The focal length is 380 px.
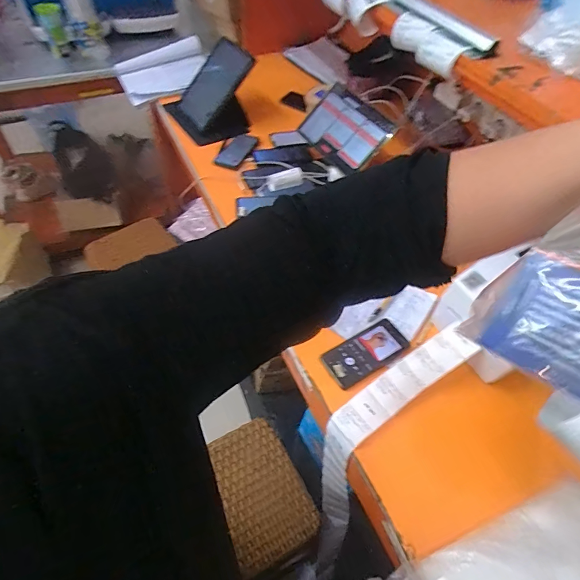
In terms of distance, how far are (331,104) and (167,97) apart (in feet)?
1.880

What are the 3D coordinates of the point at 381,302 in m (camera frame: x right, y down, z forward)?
(0.192, 0.026, 0.801)

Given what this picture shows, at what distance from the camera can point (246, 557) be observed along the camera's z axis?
78.5 cm

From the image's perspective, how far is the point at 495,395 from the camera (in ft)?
2.280

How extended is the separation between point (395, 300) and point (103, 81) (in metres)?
1.375

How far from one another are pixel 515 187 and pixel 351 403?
0.503 m

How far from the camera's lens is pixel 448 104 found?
3.564 ft

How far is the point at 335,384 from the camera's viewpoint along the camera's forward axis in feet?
2.248

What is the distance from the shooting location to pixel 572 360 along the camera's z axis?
0.172m

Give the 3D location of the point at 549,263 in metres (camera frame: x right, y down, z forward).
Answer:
(0.122, -0.012, 0.180)

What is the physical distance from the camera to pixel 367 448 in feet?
2.044

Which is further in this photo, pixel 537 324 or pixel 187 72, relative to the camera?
pixel 187 72

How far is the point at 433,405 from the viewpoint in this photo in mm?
665

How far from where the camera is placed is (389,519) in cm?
57.2

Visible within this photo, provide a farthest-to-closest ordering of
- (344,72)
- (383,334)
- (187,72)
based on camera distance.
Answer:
(187,72) → (344,72) → (383,334)

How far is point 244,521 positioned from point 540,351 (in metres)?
0.824

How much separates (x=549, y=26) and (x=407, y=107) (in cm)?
57.3

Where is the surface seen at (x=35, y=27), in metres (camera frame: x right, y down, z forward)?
(-0.999, -1.031, 1.503)

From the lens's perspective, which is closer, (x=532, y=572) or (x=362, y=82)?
(x=532, y=572)

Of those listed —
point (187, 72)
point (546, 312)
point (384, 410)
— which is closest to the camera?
point (546, 312)

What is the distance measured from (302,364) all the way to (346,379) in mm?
84

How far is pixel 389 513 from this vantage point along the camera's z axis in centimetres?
57.4

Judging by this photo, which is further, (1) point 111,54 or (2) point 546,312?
(1) point 111,54
